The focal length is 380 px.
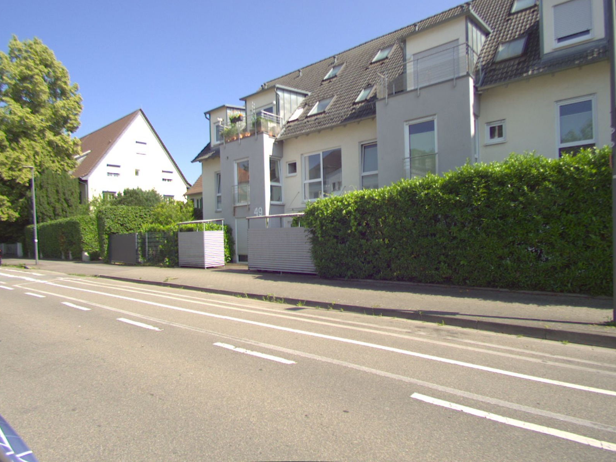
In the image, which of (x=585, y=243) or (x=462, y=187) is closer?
(x=585, y=243)

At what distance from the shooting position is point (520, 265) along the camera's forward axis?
27.6ft

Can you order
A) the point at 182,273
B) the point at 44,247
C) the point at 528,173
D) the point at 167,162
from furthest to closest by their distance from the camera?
the point at 167,162 → the point at 44,247 → the point at 182,273 → the point at 528,173

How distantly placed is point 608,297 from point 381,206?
16.5 feet

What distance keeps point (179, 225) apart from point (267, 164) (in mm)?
5709

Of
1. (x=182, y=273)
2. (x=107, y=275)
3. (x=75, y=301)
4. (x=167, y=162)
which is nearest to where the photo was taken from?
(x=75, y=301)

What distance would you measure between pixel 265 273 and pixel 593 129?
11.2 meters

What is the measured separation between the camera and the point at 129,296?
10.9 m

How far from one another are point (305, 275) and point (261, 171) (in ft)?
25.4

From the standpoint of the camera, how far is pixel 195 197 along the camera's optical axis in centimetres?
3818

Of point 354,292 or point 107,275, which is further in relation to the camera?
point 107,275

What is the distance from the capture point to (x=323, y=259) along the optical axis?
1145cm

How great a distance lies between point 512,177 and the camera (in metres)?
8.37

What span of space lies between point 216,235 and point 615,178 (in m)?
16.3

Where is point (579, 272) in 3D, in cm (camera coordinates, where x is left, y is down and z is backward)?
(-537, 79, -777)

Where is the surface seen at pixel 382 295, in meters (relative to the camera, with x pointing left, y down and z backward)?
(-1.79, 1.52, -9.34)

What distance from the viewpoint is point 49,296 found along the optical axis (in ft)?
35.7

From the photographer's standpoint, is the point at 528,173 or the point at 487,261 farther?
the point at 487,261

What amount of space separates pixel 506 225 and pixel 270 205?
12.2 metres

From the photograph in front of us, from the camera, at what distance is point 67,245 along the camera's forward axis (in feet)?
82.2

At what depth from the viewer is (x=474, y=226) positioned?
29.1 ft

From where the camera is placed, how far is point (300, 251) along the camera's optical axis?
497 inches

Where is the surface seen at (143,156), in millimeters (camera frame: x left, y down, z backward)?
(18469, -8176, -42631)
